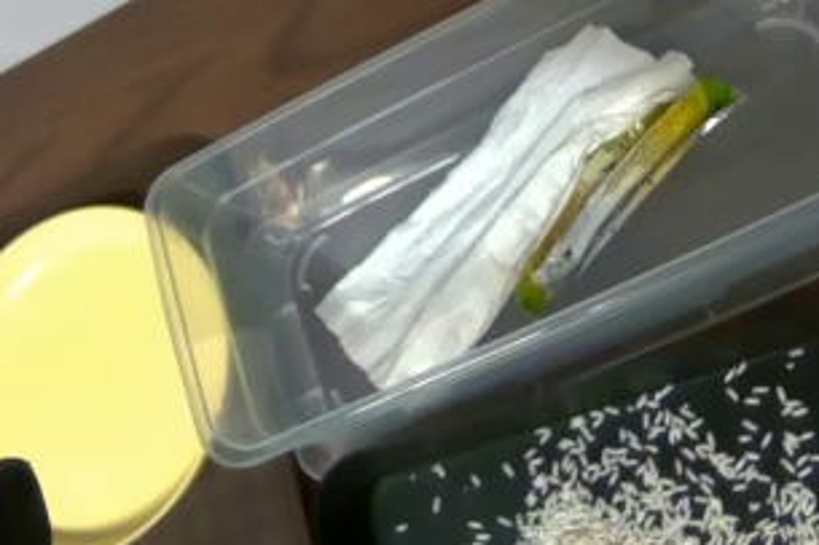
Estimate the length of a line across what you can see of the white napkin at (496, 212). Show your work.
Physical span ≈ 19.4 cm
Opposite edges: (361, 363), (642, 52)
Span in the image = sqrt((642 - 361)^2 + (363 - 52)^2) = 419 px
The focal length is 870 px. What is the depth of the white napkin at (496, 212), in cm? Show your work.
Depth = focal length * physical span / span in the image = 870 * 19.4 / 419 = 40.3 cm
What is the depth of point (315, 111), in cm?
36.4
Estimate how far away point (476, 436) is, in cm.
40.3
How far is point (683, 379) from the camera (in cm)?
38.2
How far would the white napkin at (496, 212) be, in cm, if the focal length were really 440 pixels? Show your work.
Depth = focal length * physical span / span in the image = 440 * 19.4 / 419 = 20.4 cm
